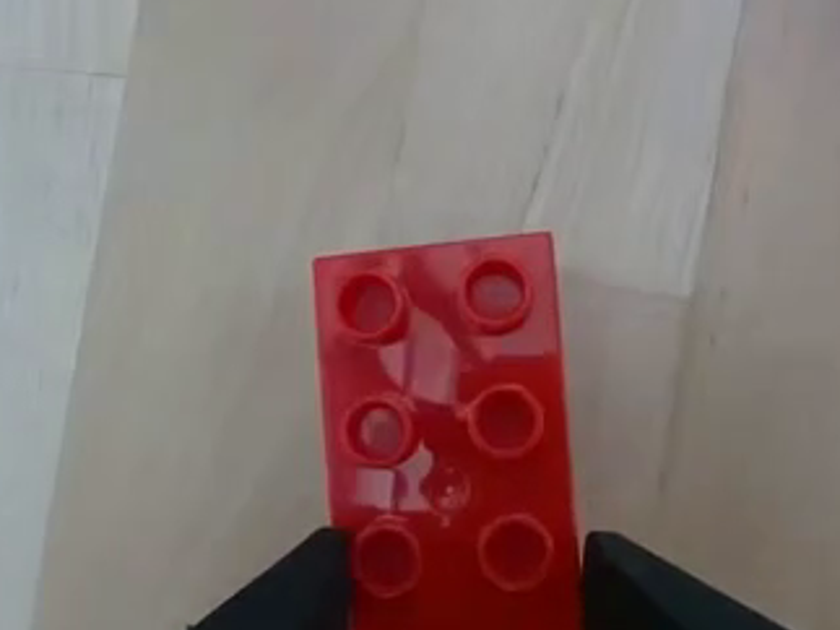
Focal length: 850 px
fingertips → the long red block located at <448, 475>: 2.0 centimetres
